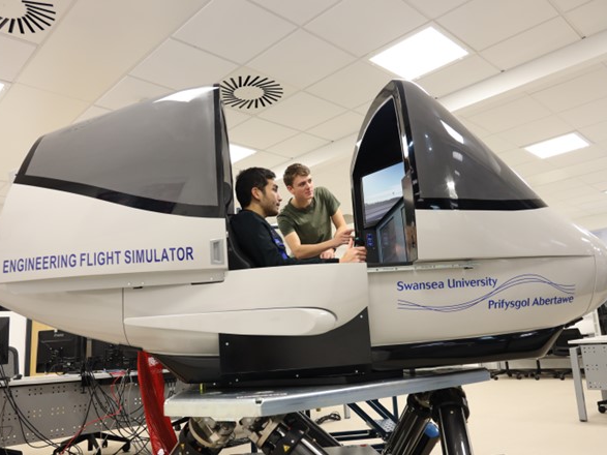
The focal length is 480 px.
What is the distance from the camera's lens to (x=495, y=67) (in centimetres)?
478

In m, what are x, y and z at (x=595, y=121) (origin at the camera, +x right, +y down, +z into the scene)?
(3.65, -1.33, 6.07)

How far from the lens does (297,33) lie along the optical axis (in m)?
3.95

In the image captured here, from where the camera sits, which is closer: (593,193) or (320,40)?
(320,40)

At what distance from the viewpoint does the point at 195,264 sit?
1.18 m

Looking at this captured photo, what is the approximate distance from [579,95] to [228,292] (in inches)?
219

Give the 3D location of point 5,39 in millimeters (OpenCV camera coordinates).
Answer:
(-2359, -1486, 3794)

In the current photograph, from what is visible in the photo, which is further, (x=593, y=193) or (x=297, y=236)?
(x=593, y=193)

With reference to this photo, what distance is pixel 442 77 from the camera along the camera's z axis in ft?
16.0

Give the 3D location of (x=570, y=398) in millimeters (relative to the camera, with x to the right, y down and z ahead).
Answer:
(3142, 2016, 5707)

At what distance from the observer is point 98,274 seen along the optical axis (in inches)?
46.2

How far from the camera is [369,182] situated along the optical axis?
1.98m

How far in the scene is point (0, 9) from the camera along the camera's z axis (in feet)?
11.2

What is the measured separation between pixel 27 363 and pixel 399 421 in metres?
6.53

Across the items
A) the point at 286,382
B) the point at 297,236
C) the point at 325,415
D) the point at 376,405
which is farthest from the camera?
the point at 325,415

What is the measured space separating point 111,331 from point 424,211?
2.85 feet

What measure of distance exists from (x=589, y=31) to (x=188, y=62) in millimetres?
3548

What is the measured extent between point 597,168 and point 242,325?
8358mm

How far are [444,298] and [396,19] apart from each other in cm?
320

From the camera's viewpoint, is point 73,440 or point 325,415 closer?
point 73,440

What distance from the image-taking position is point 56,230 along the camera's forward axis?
1203 mm

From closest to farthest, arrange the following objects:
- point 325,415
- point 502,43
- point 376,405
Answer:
point 376,405
point 502,43
point 325,415

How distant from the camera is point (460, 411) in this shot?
53.5 inches
